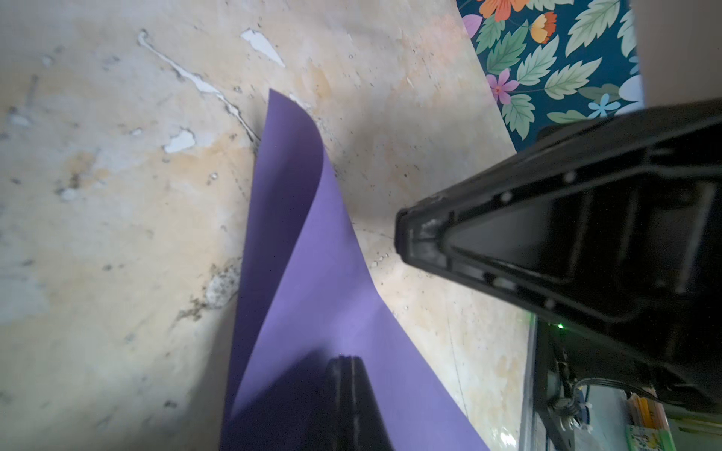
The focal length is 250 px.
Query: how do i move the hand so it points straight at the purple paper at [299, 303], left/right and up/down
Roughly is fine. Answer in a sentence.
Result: Go 2 centimetres left and 2 centimetres up.
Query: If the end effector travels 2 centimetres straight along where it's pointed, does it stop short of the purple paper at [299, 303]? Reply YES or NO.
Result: NO
